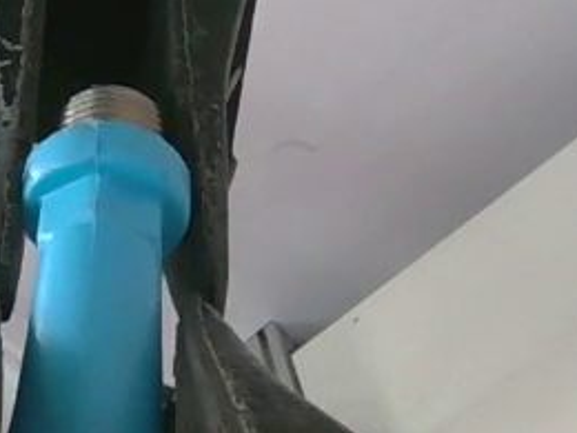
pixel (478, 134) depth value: 0.84 meters
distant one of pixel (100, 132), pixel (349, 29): Pixel (349, 29)
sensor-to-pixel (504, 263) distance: 0.73 meters
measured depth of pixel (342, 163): 0.84 meters
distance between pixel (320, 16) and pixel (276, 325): 0.28 meters
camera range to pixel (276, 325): 0.88 meters
